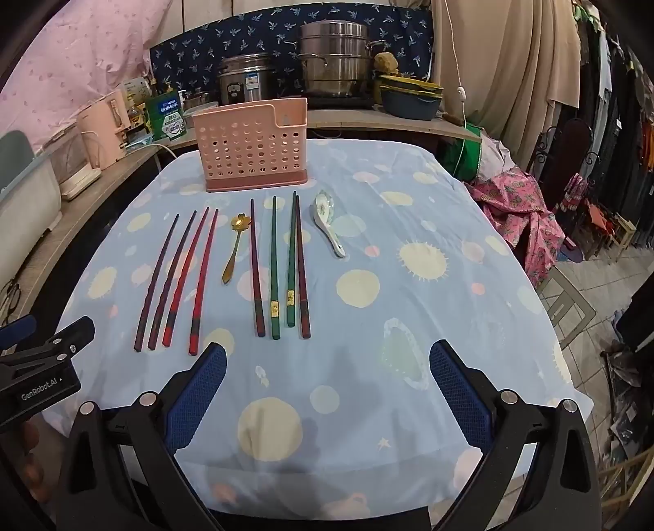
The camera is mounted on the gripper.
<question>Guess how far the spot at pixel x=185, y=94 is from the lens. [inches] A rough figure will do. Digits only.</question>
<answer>36</answer>
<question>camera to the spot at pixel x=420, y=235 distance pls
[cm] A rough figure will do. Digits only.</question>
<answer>32</answer>
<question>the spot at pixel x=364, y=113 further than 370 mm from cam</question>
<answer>Yes</answer>
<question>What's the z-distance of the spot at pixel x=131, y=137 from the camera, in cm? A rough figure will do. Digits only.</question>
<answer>68</answer>
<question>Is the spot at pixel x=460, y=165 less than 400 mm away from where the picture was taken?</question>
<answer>No</answer>
